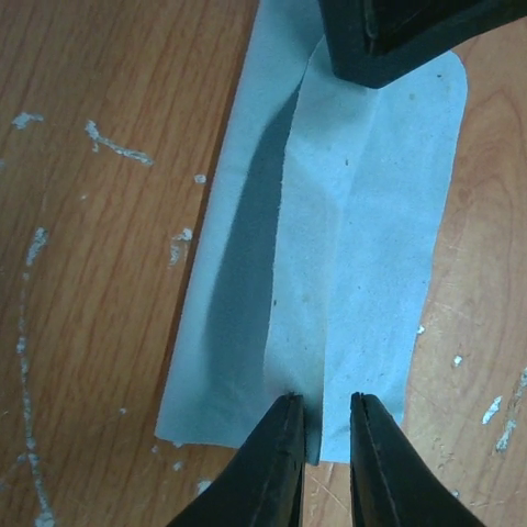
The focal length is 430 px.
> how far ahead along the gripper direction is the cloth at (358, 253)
Estimated 4.7 cm.
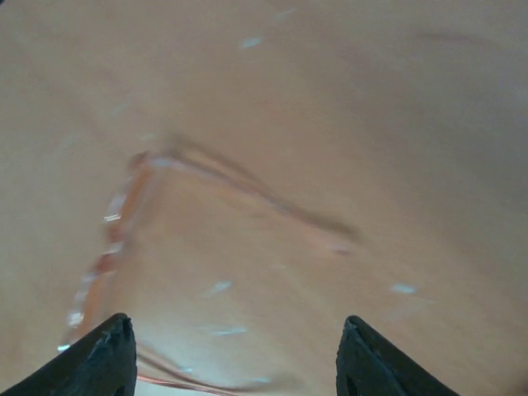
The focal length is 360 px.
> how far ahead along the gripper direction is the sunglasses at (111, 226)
Estimated 17.1 cm.
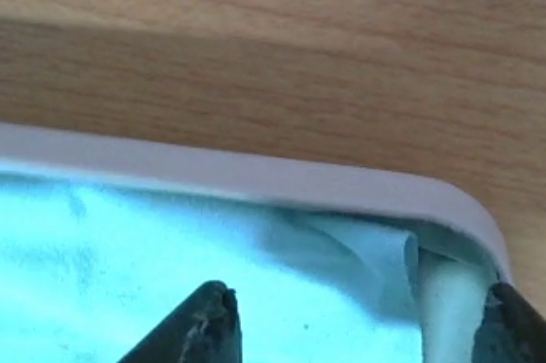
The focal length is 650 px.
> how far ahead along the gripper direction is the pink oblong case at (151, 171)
Estimated 2.7 cm.
